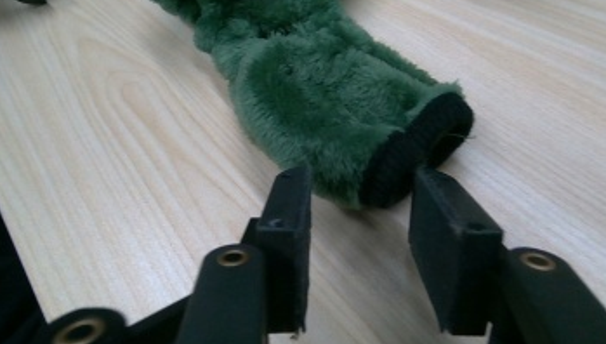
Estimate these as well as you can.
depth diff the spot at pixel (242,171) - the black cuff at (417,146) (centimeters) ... 4.8
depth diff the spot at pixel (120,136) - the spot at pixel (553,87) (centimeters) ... 3.8
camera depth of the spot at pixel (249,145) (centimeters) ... 15.0
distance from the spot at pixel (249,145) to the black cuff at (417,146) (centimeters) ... 7.4
